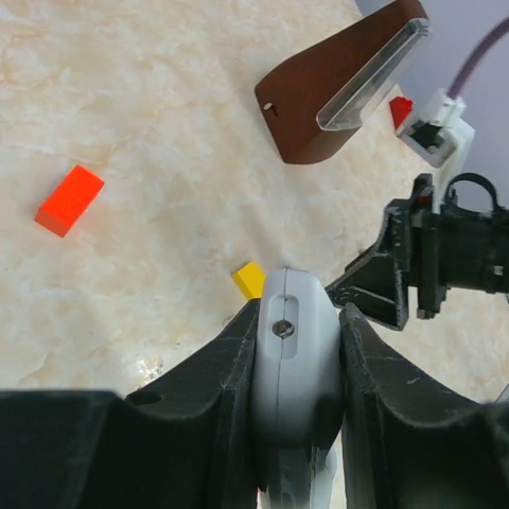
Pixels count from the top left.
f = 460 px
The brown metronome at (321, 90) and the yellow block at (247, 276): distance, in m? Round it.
around 0.21 metres
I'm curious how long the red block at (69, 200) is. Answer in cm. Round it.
around 5 centimetres
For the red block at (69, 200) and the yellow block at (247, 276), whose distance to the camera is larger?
the yellow block
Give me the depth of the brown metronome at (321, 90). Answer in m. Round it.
around 0.48 metres
